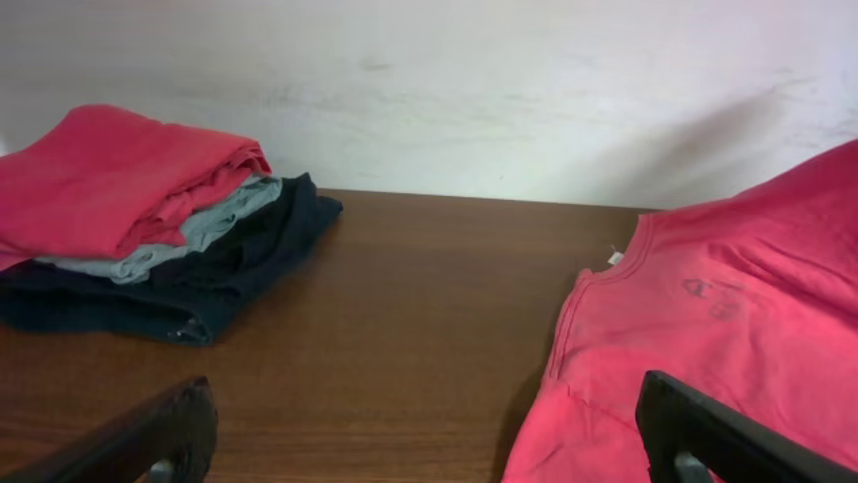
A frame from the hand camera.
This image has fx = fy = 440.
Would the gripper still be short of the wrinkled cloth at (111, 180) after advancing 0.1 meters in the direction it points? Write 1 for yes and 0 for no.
1

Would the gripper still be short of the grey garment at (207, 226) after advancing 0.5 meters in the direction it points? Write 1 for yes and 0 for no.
0

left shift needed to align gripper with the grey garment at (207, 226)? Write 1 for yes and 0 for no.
1

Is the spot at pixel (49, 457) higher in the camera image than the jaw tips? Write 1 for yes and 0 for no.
0.

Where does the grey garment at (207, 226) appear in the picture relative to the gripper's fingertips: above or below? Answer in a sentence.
In the picture, the grey garment at (207, 226) is above the gripper's fingertips.

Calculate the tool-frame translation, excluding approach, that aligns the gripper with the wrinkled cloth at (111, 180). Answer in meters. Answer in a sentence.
The gripper should go 0.264 meters to the left and 0.039 meters down.

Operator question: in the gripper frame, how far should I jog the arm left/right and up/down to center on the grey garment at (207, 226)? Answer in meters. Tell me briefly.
Shift 0.206 meters to the left and 0.090 meters down.

